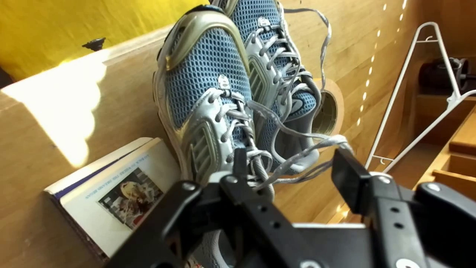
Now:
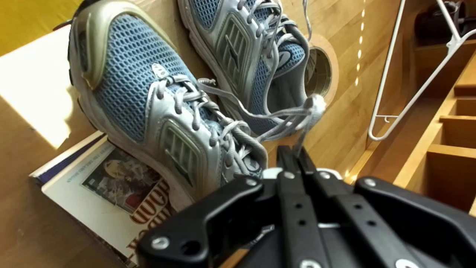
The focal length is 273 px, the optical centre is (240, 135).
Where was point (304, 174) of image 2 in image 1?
on the gripper
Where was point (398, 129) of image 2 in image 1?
[392, 173]
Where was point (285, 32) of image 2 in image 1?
[300, 82]
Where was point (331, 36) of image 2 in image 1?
[340, 78]
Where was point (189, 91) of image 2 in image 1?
moved
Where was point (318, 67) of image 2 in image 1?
[324, 107]
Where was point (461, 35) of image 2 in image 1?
[461, 93]
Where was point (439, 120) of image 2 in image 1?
[432, 174]
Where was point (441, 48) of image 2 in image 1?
[442, 99]
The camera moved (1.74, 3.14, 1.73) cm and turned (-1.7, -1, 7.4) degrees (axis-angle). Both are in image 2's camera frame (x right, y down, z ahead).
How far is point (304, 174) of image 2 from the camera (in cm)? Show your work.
Match in image 1: it moves with the camera, so can't triangulate
Depth by eye ≈ 13.5 cm
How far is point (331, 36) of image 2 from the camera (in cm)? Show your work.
Match in image 1: (340, 78)
Lens distortion: small
Without the rotation = (340, 78) rotated by (1.7, 1, -7.4) degrees = (337, 56)
Shift in y = 56 − 36 = 20 px
Pixels from centre = 56 − 135 = -79 px
Depth = (focal length × move down − pixels from centre × move ahead) / shift = (273 × 3.14 − (-79) × 1.73) / 20 = (857.22 − (-136.67)) / 20 = 993.89 / 20 = 49.7 cm
